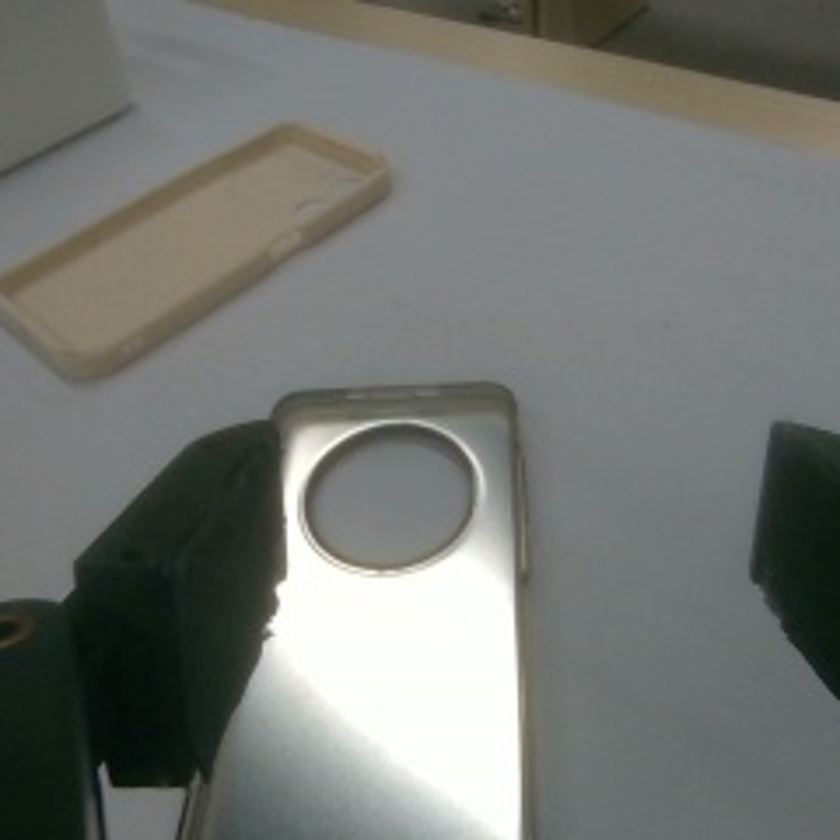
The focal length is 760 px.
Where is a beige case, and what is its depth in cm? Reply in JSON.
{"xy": [127, 281], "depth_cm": 31.7}
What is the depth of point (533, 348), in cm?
27.5
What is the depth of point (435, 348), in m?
0.278
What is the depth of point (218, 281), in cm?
30.2
